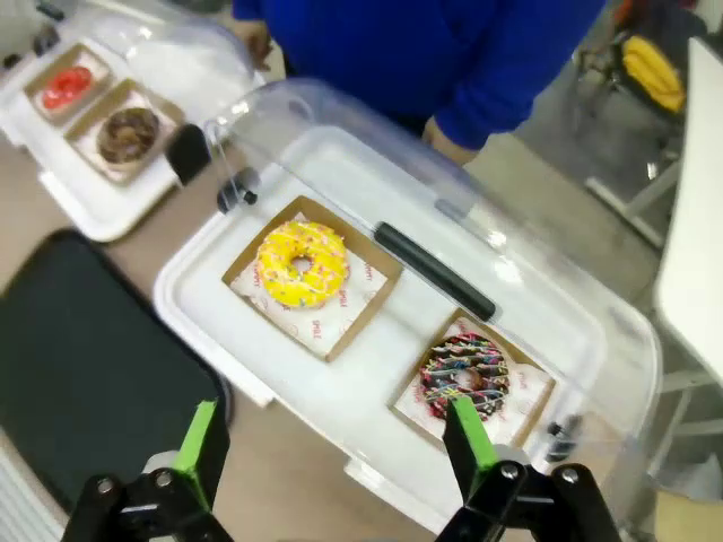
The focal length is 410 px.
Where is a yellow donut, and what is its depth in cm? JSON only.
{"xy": [314, 242], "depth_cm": 41.4}
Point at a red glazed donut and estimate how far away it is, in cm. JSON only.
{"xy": [71, 81], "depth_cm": 46.6}
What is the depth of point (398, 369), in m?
0.417
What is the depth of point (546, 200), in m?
1.545
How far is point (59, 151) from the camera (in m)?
0.460
